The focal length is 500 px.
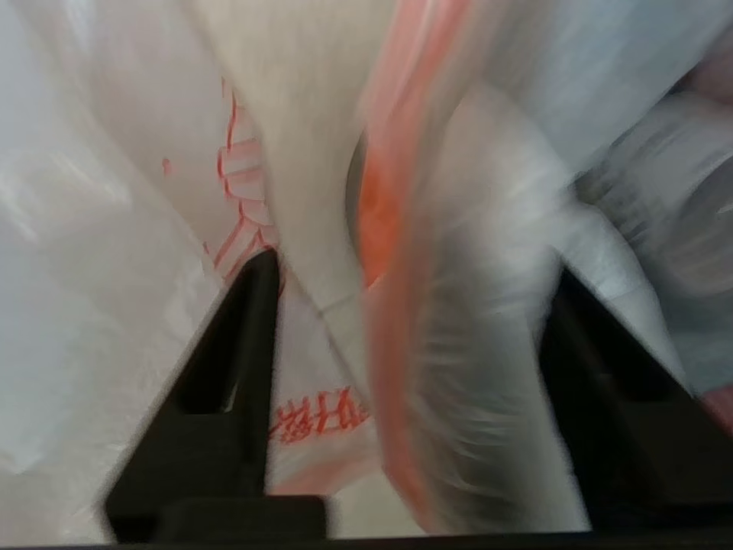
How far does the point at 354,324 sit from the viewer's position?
0.370 meters

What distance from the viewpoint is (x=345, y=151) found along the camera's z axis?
355mm

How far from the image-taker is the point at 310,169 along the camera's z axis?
0.351 metres

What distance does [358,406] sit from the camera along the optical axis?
1.179 feet

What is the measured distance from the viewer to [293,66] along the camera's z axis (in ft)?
1.100

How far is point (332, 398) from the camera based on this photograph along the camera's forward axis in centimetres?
35.2

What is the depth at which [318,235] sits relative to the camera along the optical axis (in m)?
0.361

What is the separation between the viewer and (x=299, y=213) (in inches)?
13.97
